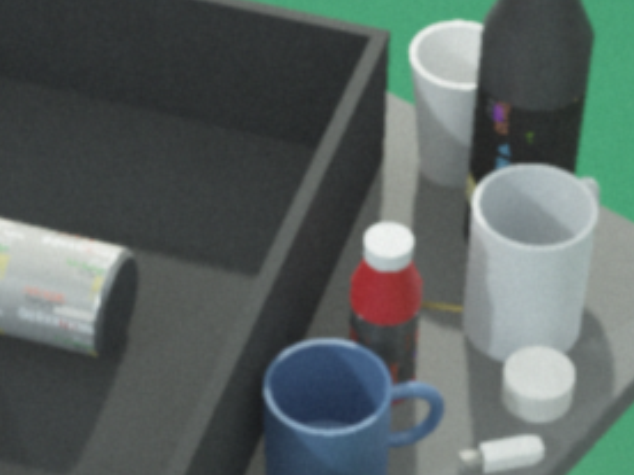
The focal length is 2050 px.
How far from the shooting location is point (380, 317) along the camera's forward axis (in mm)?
1313

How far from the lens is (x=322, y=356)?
1313 mm

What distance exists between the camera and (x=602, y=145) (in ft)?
9.489

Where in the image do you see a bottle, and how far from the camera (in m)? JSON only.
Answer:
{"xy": [387, 301], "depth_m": 1.305}

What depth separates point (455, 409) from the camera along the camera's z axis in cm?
137.1

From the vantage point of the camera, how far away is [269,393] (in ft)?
4.237

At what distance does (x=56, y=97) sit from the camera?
1589 mm

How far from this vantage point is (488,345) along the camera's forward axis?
1400 mm

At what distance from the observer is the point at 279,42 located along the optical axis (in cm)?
149.4
